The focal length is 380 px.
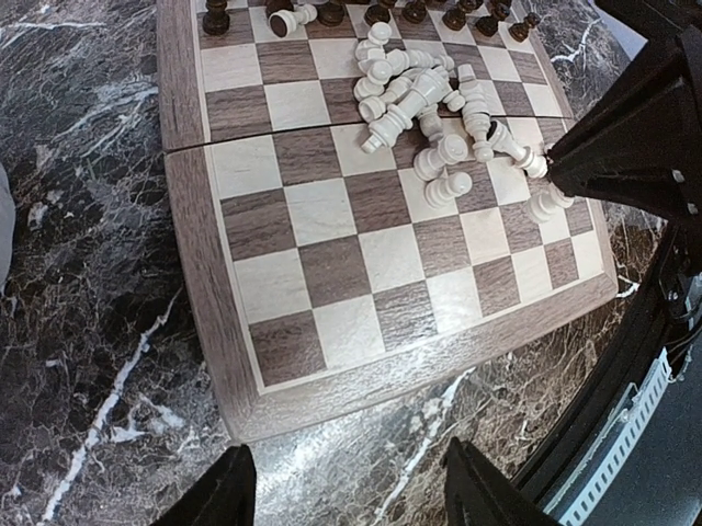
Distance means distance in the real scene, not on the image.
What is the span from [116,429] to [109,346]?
1.78 inches

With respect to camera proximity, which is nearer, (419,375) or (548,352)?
(419,375)

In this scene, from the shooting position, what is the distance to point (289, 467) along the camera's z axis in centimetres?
18.6

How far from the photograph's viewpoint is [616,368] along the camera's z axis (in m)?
0.265

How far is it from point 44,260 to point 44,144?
0.069 metres

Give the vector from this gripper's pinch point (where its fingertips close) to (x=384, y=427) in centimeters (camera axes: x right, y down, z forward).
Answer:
(2.2, 4.0, 11.1)

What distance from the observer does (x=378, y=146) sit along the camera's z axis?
191 mm

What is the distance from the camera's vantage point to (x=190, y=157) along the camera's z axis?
0.540ft

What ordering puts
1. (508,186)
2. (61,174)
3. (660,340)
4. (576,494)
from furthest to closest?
(660,340), (576,494), (508,186), (61,174)

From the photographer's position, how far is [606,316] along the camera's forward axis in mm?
265

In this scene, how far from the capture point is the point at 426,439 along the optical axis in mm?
209

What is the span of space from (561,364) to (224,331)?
238mm

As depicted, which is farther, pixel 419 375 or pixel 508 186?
pixel 508 186

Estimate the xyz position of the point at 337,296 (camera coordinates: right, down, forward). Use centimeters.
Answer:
(-0.2, 1.5, 17.8)

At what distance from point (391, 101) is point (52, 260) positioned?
0.201 metres

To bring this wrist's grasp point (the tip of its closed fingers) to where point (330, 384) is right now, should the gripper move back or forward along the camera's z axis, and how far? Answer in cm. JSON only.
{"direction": "forward", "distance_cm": 8.1}

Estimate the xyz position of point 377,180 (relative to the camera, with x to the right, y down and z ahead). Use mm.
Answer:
(19, -43, 189)

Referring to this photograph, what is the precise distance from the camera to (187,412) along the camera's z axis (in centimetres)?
17.5

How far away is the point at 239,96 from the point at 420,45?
0.121 m

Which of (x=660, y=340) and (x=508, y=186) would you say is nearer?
(x=508, y=186)

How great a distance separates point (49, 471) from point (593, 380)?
0.391 m

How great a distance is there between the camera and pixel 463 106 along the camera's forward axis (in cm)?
20.1

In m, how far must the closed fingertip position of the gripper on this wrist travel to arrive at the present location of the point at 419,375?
0.101

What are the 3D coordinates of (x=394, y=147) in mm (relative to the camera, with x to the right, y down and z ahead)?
(28, -63, 194)

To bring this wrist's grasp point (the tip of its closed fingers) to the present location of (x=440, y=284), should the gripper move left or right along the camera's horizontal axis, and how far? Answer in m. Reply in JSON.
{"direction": "right", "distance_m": 0.050}

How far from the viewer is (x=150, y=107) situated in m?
0.185

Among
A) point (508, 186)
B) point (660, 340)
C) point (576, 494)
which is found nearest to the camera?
point (508, 186)
